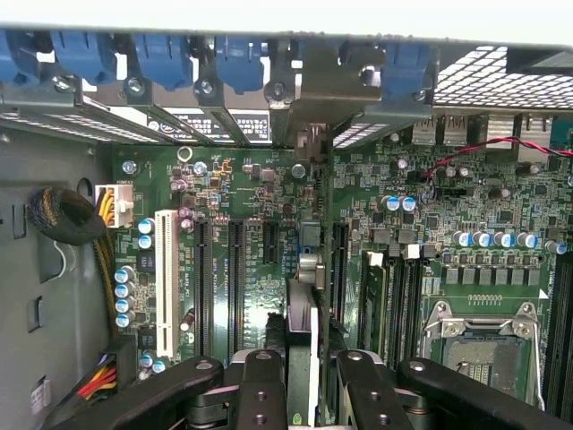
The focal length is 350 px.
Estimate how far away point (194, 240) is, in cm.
21.1
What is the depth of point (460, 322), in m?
0.22
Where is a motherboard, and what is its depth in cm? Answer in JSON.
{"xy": [241, 178], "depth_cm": 21.1}
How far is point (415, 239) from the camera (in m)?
0.22
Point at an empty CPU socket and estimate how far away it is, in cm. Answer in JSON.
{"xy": [474, 331], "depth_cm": 22.2}
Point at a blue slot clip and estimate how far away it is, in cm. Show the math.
Location: (160, 57)
Edge pixels: (138, 65), (188, 54)
Apparent size = √((188 − 138)² + (65 − 54)²) = 51 px
Physical size ≈ 1.3 cm
Distance = focal length × physical size / apparent size = 350 × 1.3 / 51 = 8.9 cm
